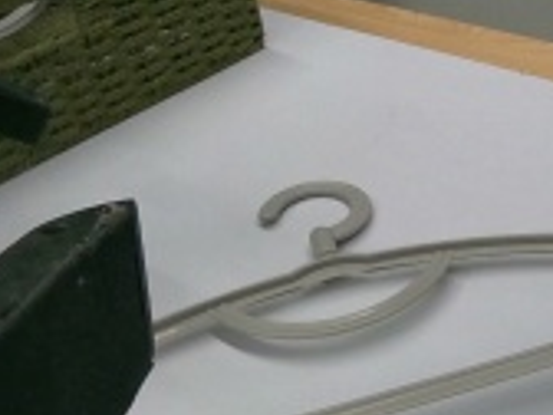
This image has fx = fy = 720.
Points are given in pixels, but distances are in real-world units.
Going straight from point (538, 14) to point (370, 18) covers 1.068 m.
The distance from point (482, 311) to point (136, 120) is 0.313 m.
In this image, the depth of point (538, 14) is roughly 1.551 m.
